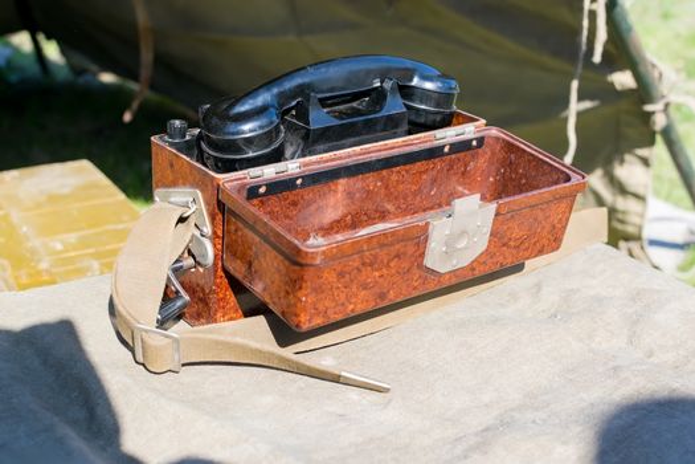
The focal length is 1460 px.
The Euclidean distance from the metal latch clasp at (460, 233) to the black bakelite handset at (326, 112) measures 0.16 m.
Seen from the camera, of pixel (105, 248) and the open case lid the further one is pixel (105, 248).
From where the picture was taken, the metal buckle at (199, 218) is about 1.13 m away.
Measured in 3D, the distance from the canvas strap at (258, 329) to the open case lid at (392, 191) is 0.17 m.
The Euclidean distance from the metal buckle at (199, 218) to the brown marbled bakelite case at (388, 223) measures 0.18 m.
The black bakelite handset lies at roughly 1.21 m from the camera.
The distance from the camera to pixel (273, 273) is 1.08 m.
